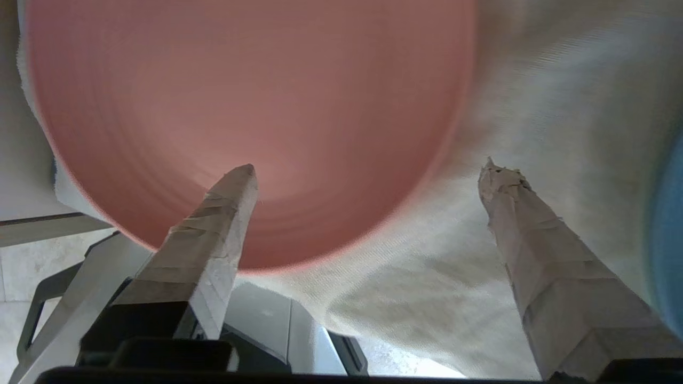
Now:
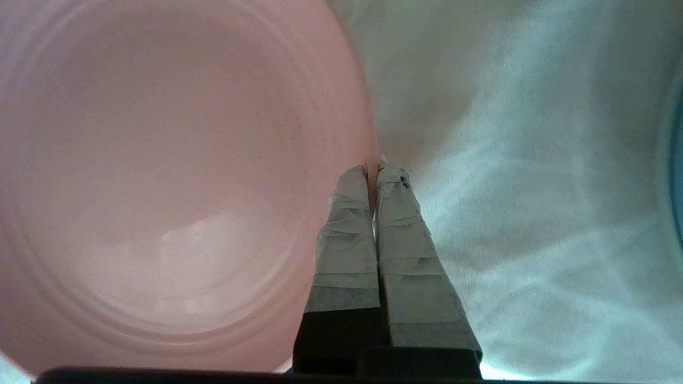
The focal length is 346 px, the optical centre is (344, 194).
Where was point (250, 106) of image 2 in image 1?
[277, 111]
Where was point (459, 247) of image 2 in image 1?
[453, 264]
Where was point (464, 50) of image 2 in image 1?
[479, 86]
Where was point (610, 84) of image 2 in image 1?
[606, 134]
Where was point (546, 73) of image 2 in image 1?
[550, 117]
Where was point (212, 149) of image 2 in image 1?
[237, 145]
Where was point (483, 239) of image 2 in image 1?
[475, 260]
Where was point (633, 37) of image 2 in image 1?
[631, 96]
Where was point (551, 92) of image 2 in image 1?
[553, 134]
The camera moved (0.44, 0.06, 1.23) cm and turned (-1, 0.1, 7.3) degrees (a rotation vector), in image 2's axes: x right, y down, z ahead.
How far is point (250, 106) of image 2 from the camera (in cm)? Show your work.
Same point in image 1: (277, 111)
Lens distortion: small
Corrected for the turn = (277, 111) rotated by (1, -0.1, -7.3) degrees = (266, 114)
Parallax in x = 266 − 250 = 16 px
Pixels from centre = 266 − 344 = -78 px
Depth = (focal length × move right − pixels from centre × move ahead) ÷ parallax = (346 × 0.44 − (-78) × 1.23) ÷ 16 = (152.24 − (-95.94)) ÷ 16 = 248.18 ÷ 16 = 15.5 cm
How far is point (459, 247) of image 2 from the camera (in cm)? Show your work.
Same point in image 1: (453, 264)
Lens distortion: small
Corrected for the turn = (453, 264) rotated by (1, -0.1, -7.3) degrees = (460, 243)
Parallax in y = 243 − 247 = -4 px, too small to triangulate
Depth by eye ≈ 15.3 cm
